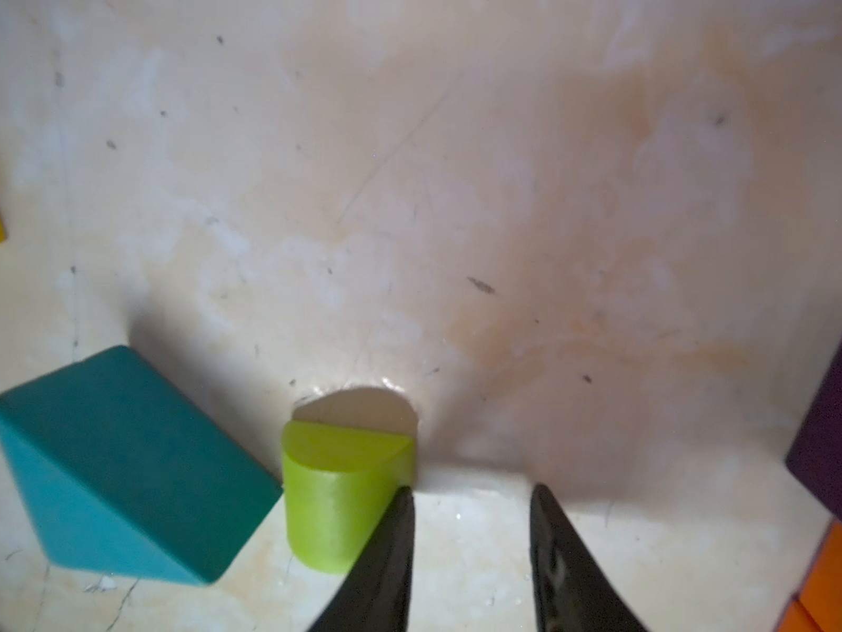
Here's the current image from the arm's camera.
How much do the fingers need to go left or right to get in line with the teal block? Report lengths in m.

0.076 m left

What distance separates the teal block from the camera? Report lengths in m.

0.084 m

